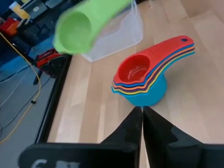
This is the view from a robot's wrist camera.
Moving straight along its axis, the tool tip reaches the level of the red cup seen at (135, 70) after 176 millimetres.
